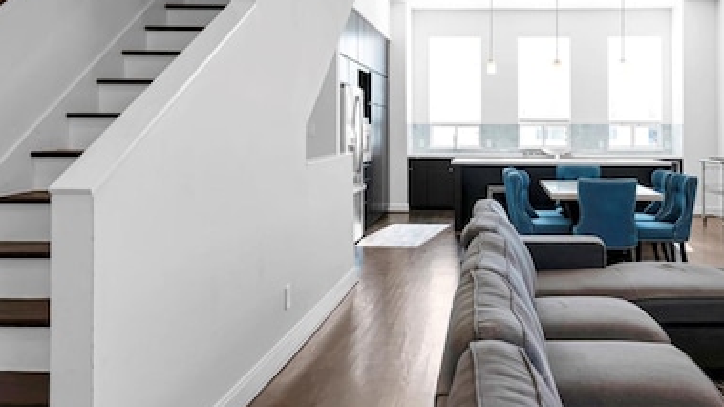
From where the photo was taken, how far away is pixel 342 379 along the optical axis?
3.77 m

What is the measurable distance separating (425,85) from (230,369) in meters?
9.23

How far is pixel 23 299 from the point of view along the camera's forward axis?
2.94m

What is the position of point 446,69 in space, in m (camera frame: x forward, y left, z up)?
(11.87, -1.35, 2.15)

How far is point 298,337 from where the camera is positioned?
4281mm

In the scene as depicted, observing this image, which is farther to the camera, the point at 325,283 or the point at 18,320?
the point at 325,283

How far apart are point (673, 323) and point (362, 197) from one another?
17.2 feet

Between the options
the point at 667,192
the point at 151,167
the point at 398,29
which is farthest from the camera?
the point at 398,29

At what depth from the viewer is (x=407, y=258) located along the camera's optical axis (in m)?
7.21

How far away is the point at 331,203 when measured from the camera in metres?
5.13

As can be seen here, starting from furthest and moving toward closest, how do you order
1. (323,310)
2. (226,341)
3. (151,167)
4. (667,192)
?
(667,192) → (323,310) → (226,341) → (151,167)

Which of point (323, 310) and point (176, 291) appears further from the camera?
point (323, 310)

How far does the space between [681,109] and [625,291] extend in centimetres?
808

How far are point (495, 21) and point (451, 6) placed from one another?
80cm

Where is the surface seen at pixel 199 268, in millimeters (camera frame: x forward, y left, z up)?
(2891, 630, -250)

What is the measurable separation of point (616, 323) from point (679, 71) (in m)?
8.99

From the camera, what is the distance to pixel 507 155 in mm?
11467

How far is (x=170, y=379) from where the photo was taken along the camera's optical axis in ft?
8.70

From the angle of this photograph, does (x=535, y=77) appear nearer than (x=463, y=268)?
No

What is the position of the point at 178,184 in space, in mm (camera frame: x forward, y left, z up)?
(2671, 662, 70)

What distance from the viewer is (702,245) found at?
7904mm

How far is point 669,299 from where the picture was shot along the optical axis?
362cm

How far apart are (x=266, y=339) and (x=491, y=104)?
877 cm
